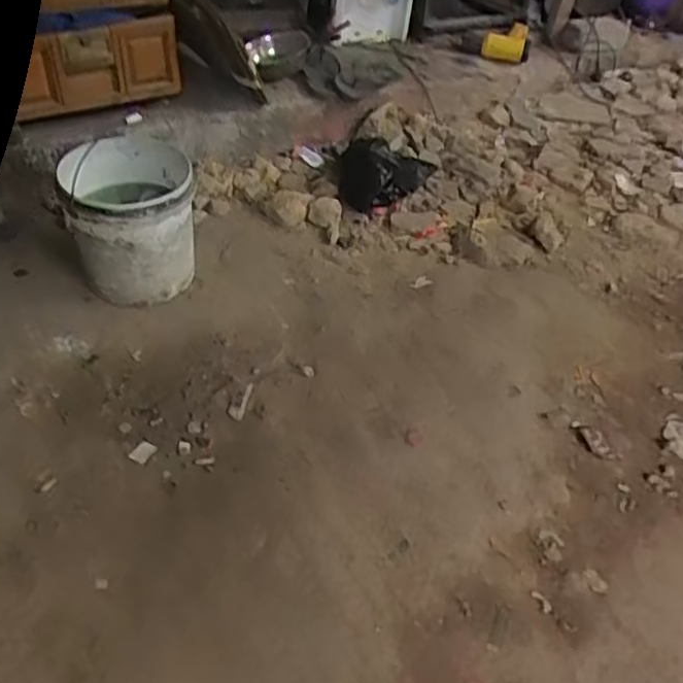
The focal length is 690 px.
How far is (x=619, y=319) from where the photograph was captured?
5.191ft

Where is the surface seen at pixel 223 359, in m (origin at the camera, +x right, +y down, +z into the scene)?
(-0.247, 0.037, 1.449)

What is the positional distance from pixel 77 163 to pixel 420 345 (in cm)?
77.0

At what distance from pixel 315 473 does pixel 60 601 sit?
444 millimetres

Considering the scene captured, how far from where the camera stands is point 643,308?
63.83 inches

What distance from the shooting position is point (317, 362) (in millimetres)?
1418

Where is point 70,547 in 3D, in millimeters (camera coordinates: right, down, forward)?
(-435, 331, 1114)

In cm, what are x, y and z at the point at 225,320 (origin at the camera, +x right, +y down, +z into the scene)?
(-25.6, -4.5, 152.8)

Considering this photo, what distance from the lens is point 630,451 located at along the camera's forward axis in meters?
1.286

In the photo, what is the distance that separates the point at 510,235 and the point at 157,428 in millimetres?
1029

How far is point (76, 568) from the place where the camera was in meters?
1.086

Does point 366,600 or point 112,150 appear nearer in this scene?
point 366,600

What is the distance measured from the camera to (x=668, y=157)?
6.858ft

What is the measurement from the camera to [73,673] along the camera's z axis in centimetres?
95.8

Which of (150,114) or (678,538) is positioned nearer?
(678,538)

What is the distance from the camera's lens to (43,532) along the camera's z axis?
3.714ft

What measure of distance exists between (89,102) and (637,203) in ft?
4.795

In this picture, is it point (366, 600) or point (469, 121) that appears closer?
point (366, 600)

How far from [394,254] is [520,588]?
91.4cm

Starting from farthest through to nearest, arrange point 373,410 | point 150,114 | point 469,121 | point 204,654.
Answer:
point 469,121, point 150,114, point 373,410, point 204,654

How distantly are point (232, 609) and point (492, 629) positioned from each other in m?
0.393

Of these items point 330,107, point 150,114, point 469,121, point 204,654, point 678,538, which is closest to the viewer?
point 204,654

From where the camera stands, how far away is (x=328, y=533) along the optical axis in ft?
3.725
